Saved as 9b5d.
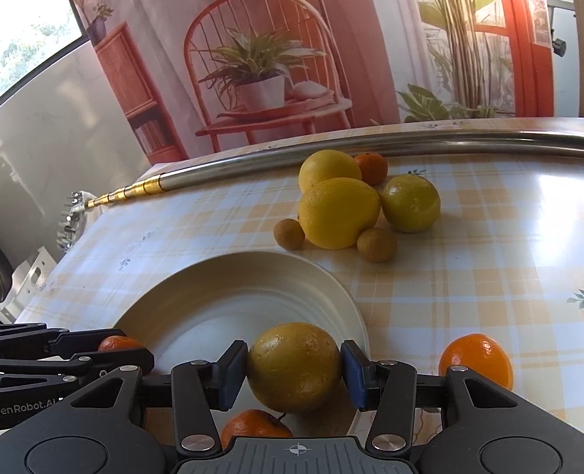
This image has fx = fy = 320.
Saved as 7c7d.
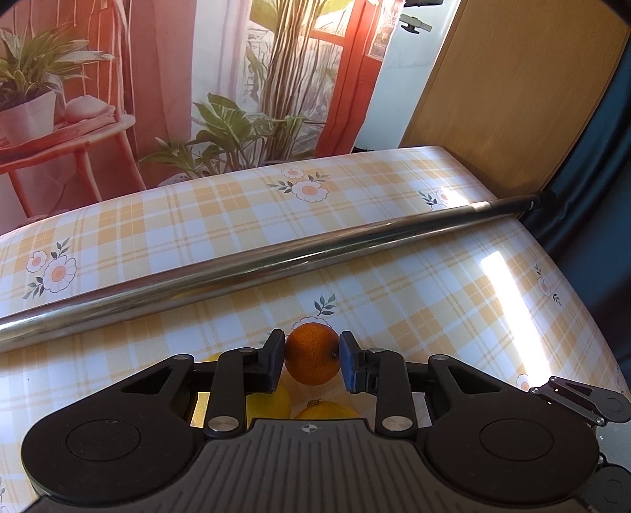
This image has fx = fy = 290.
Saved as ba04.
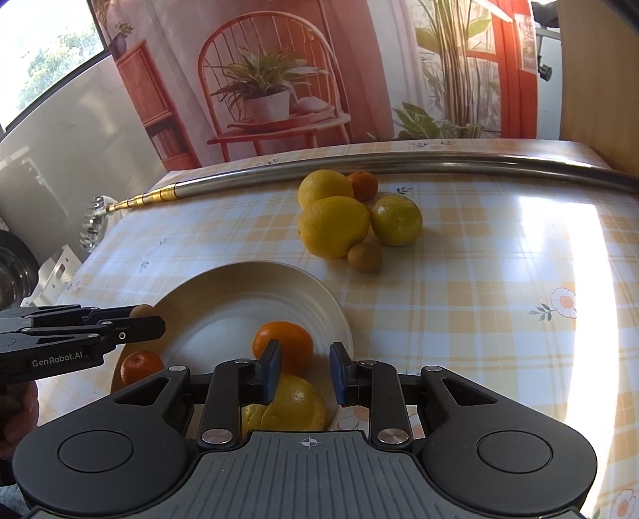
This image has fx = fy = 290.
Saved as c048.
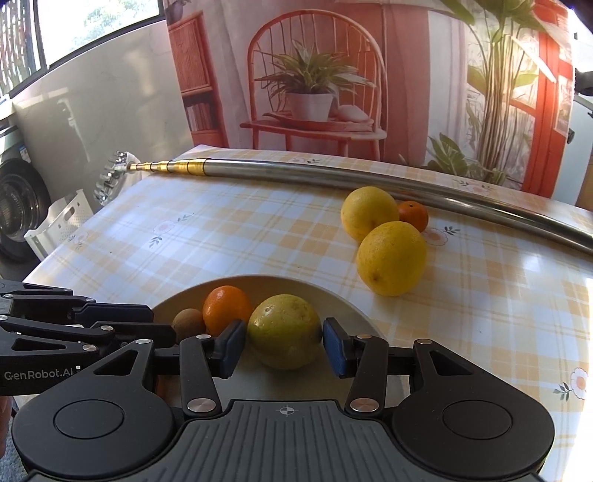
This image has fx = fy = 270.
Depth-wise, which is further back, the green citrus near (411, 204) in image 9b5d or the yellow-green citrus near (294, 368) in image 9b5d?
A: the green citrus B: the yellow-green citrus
A
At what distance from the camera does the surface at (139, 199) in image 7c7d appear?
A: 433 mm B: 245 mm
B
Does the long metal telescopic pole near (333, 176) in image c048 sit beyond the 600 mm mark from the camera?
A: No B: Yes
A
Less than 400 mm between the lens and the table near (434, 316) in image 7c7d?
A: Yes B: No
A
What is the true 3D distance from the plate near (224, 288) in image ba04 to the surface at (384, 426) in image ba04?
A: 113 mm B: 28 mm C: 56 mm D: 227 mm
D
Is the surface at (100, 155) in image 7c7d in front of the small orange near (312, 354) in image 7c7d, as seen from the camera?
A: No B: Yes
A
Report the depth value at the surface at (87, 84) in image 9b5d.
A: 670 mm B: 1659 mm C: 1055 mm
C
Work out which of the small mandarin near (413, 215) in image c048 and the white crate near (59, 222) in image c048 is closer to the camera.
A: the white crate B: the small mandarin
B
